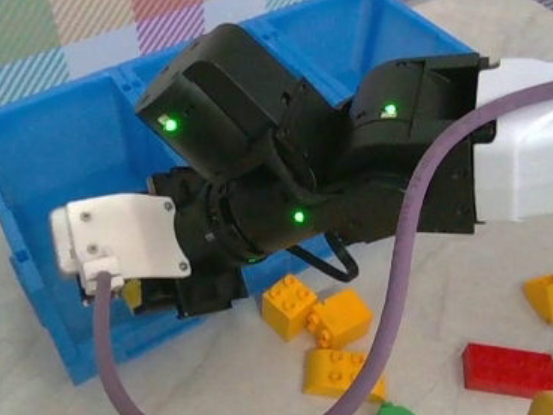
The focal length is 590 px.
### What's the depth of the spot at pixel (18, 63) in this frame?
[A] 607 millimeters [B] 2618 millimeters [C] 292 millimeters [D] 1261 millimeters
A

### I'm trying to figure out if the spot at pixel (415, 9) or the spot at pixel (35, 366) is closer to the camera. Which?
[A] the spot at pixel (35, 366) [B] the spot at pixel (415, 9)
A

### Quick one: depth of the spot at pixel (143, 200)?
[A] 233 millimeters [B] 864 millimeters [C] 361 millimeters [D] 558 millimeters
C

### Say how far the spot at pixel (126, 243) is from the spot at pixel (18, 63).
[A] 368 millimeters [B] 580 millimeters
A

### How much distance lies between the spot at pixel (35, 366) and the spot at pixel (415, 9), point to point?
[A] 676 millimeters [B] 296 millimeters [C] 448 millimeters
A

### distance the spot at pixel (129, 238) and the spot at pixel (186, 213)
[A] 75 millimeters [B] 40 millimeters [C] 21 millimeters [D] 11 millimeters
B

